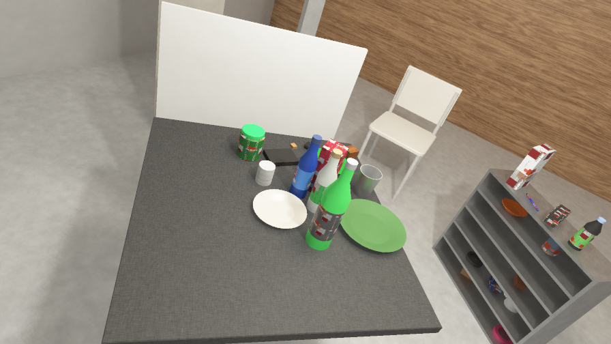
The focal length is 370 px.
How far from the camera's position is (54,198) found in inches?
76.23

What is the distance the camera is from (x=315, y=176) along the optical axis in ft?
4.04

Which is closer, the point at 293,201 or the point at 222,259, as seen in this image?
the point at 222,259

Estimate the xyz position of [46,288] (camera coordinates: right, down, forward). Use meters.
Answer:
(-1.106, 0.497, 1.567)

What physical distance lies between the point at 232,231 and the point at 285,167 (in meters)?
0.38

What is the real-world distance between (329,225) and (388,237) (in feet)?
0.93

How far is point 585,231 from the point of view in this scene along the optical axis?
5.337 ft

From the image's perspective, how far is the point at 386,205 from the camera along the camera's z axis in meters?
2.73

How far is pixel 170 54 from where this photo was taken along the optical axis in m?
1.44

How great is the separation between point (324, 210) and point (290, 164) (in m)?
0.41

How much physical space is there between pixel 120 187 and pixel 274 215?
1.40 meters

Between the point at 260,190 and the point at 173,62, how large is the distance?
0.67 metres

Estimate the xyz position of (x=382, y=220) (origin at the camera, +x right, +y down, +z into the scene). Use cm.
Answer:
(26.5, 16.7, 125.3)

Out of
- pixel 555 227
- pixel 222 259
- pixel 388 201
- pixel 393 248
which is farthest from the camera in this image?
pixel 388 201

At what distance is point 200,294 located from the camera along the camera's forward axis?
85.7 centimetres

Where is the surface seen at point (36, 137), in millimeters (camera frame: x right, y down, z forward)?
(-1652, -212, 2252)

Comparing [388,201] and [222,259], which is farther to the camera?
[388,201]

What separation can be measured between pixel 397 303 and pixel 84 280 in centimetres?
139.9

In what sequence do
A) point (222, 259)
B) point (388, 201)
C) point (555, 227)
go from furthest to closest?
1. point (388, 201)
2. point (555, 227)
3. point (222, 259)

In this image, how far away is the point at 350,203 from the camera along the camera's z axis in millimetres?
1254

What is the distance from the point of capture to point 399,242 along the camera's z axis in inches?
46.03

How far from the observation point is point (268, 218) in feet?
3.62
